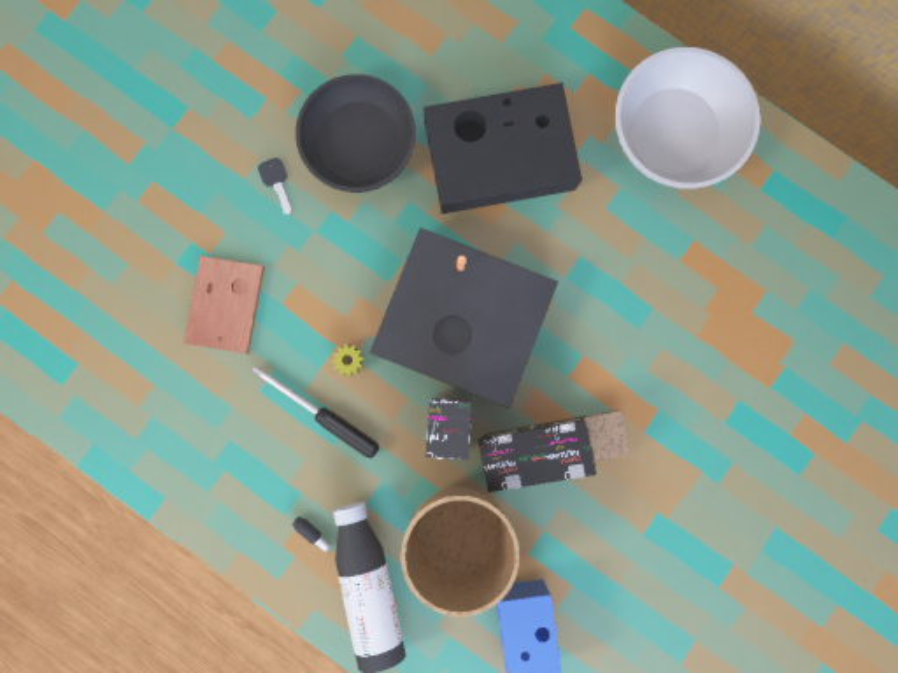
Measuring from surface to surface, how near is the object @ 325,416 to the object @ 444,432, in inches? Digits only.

1.8

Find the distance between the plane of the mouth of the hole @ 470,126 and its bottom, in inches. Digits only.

0.9

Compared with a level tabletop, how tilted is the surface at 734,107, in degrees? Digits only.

57

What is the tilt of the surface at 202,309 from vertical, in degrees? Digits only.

90

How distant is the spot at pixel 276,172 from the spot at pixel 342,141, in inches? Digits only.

2.9

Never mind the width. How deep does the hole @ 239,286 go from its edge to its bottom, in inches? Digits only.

0.2

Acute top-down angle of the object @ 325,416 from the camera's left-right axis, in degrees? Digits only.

34

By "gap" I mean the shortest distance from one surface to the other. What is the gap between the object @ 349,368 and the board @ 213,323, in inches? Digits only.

3.3

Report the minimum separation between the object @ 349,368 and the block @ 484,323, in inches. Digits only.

0.3

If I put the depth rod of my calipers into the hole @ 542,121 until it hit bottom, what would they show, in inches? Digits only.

0.5

